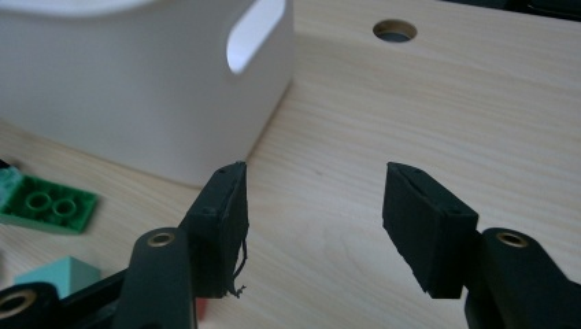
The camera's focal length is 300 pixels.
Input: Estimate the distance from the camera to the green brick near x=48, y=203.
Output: approximately 21.7 cm
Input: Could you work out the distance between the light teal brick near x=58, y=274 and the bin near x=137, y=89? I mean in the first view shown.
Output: approximately 11.9 cm
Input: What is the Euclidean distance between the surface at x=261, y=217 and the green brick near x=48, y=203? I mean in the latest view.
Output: approximately 15.6 cm
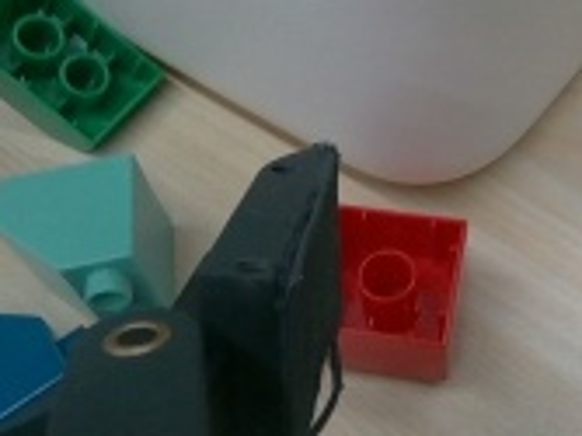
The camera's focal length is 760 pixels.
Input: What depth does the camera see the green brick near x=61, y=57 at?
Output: approximately 22.9 cm
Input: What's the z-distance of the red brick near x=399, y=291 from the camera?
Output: approximately 17.4 cm
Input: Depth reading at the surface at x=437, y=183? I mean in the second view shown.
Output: approximately 20.4 cm
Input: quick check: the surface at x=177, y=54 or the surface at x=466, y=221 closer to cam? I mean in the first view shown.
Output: the surface at x=466, y=221
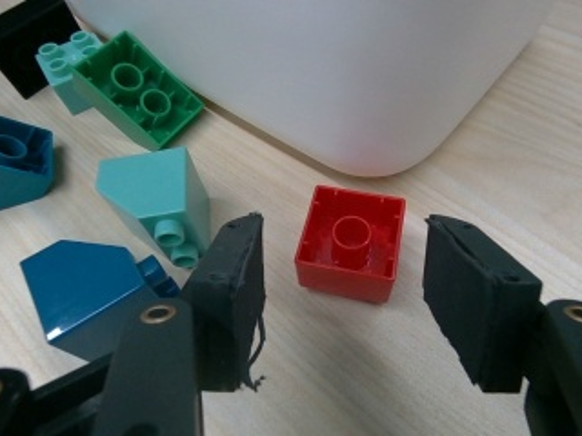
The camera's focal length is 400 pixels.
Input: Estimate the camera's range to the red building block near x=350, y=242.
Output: approximately 13.8 cm
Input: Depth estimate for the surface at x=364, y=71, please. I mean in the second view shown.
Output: approximately 16.3 cm
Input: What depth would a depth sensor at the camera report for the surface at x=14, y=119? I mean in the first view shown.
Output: approximately 25.6 cm
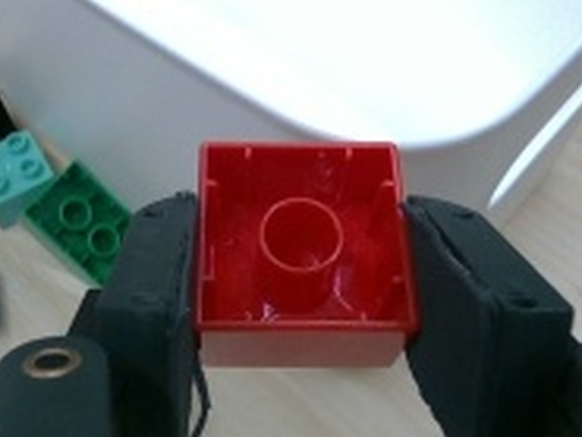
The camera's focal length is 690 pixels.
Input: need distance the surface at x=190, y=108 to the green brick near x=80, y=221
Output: approximately 13.1 cm
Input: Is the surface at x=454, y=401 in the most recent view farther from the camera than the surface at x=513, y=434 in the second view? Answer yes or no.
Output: no
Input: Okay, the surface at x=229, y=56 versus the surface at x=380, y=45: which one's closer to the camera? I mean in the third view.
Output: the surface at x=380, y=45
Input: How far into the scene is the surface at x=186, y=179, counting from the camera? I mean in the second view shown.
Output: approximately 22.0 cm
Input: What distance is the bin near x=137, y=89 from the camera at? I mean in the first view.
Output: approximately 15.5 cm
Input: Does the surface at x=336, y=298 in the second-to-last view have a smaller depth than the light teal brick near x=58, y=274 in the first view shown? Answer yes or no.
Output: yes
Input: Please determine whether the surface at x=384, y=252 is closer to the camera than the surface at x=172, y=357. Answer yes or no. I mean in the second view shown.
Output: no
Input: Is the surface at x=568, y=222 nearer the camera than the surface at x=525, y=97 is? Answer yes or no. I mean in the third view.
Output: yes
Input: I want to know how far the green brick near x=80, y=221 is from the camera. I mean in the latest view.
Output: approximately 27.7 cm
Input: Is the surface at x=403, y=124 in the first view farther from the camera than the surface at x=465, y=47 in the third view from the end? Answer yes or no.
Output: yes
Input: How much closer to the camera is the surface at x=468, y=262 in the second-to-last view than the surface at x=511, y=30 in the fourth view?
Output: 22.4 cm
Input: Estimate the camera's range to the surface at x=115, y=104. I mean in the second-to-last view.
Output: approximately 18.7 cm
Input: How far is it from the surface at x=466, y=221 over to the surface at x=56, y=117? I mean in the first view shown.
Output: approximately 26.0 cm
